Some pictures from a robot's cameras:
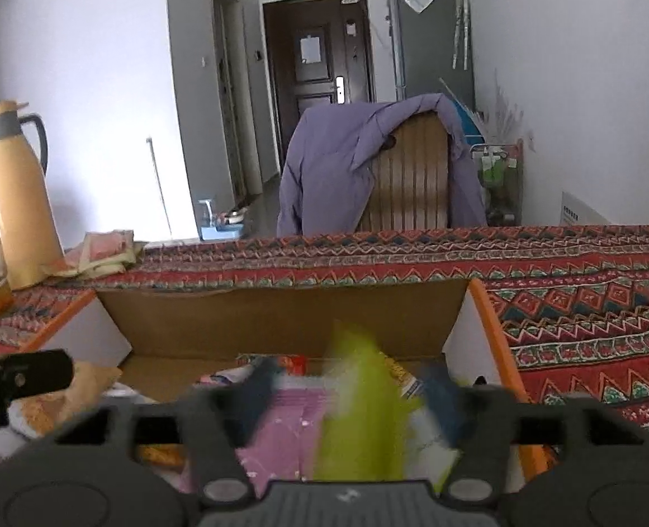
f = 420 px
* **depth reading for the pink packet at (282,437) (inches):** 7
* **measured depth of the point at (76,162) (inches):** 107
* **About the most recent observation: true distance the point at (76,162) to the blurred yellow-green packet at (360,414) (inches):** 132
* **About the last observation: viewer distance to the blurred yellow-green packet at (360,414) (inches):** 4
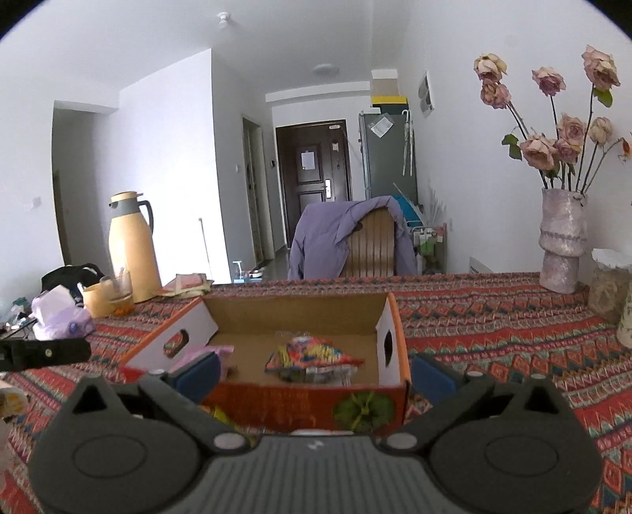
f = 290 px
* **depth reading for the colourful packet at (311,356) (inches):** 12
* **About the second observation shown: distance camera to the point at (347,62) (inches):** 117
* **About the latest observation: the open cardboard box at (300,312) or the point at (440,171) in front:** open cardboard box at (300,312)
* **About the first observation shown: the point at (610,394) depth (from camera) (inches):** 9
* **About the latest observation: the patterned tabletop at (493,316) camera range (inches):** 18
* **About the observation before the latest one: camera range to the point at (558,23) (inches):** 44
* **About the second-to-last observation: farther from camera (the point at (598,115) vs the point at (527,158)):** point at (527,158)
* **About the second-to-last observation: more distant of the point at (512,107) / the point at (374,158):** point at (512,107)
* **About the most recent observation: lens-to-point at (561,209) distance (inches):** 18
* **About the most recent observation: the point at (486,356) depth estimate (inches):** 14
